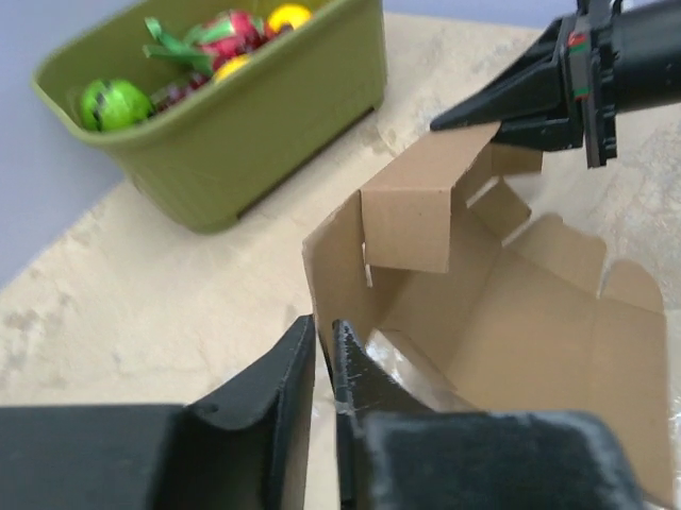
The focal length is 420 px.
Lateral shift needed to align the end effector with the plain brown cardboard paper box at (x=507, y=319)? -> right 142mm
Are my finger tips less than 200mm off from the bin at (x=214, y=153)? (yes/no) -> no
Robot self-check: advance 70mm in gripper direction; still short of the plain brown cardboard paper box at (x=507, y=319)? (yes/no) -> yes
